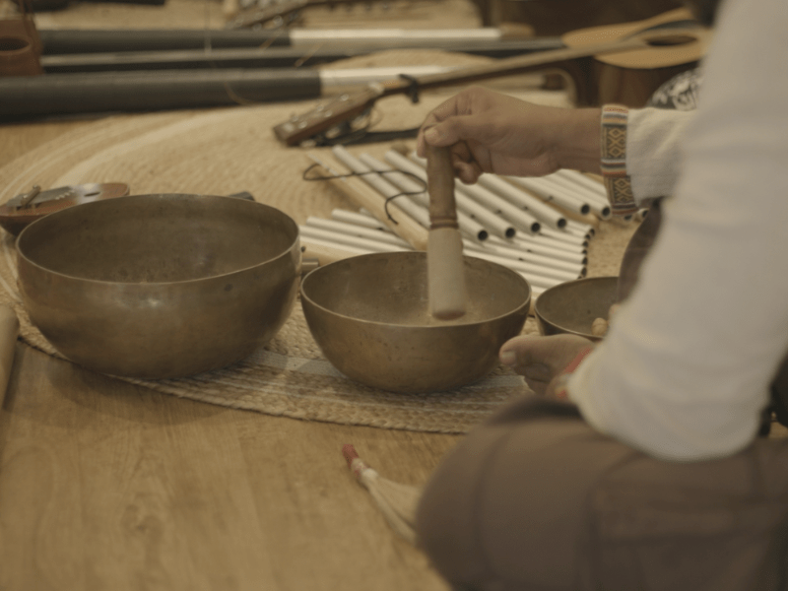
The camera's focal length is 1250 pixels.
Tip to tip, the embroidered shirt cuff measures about 0.11 m.
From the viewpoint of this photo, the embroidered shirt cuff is 1.26 m away.
